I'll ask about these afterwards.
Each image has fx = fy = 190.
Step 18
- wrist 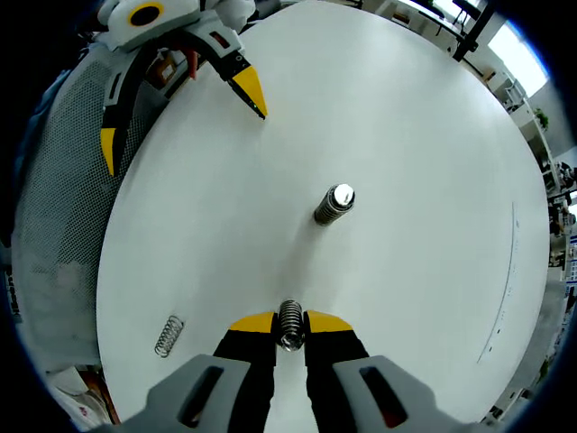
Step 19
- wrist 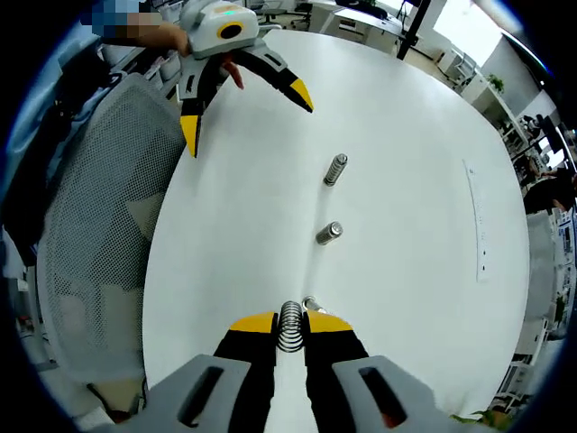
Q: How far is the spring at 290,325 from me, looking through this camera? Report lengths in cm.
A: 10.7 centimetres.
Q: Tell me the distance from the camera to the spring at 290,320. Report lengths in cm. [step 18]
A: 9.7 centimetres.
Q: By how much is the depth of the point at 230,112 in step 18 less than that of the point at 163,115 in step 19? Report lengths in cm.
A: 4.6 centimetres.
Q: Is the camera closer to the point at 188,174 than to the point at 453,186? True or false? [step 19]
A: True.
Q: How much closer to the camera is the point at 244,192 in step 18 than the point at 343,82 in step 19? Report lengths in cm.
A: 16.2 centimetres.
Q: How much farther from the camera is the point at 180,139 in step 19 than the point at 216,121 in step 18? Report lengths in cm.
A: 9.6 centimetres.
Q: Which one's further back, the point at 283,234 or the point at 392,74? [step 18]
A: The point at 392,74.
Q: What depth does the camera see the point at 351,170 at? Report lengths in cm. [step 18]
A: 15.7 centimetres.
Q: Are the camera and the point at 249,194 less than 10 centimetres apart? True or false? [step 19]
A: False.
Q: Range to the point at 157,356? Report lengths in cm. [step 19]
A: 16.7 centimetres.
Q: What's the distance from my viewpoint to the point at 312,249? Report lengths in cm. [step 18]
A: 14.7 centimetres.
